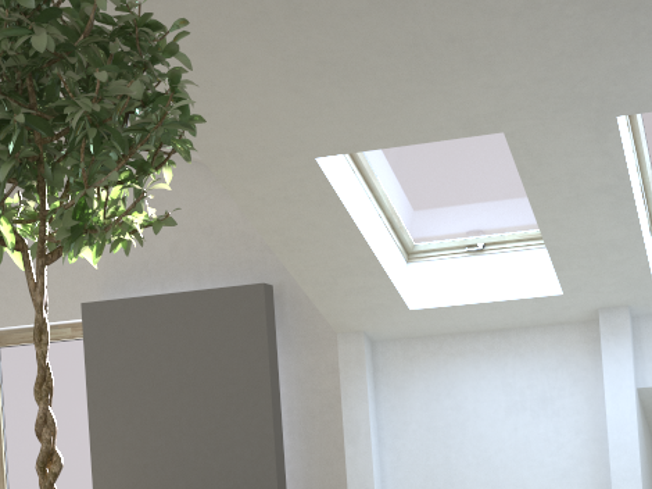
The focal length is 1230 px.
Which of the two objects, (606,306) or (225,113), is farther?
(606,306)

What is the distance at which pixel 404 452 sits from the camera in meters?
8.62

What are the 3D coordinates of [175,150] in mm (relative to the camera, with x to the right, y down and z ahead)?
(-334, -204, 2850)

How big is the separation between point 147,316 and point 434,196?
3183 millimetres

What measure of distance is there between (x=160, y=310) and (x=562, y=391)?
11.2ft

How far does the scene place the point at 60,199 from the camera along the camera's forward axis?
8.33 feet

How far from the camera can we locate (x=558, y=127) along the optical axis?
6435mm

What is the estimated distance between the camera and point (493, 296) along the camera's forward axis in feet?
26.8

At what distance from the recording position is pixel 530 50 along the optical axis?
5.94 meters

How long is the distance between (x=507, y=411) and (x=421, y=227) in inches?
56.5

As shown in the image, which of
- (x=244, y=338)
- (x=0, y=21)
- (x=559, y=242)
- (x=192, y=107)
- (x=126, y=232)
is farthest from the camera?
(x=244, y=338)

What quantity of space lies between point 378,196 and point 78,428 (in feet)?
13.9

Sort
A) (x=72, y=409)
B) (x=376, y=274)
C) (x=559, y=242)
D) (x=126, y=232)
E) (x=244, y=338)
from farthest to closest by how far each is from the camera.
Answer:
(x=72, y=409) → (x=244, y=338) → (x=376, y=274) → (x=559, y=242) → (x=126, y=232)

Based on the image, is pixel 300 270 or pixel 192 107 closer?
pixel 192 107

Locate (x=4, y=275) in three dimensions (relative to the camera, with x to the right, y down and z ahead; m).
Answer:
(-2.75, 0.29, 10.90)

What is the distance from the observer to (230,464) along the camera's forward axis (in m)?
9.62

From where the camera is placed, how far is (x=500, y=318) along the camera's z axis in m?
8.37

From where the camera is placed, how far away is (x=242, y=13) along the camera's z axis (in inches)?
231

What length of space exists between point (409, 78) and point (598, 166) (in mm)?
1243

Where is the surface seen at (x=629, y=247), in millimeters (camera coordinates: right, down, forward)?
(1840, 16, 7431)

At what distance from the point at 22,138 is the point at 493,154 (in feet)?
17.2

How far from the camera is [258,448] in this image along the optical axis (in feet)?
31.4
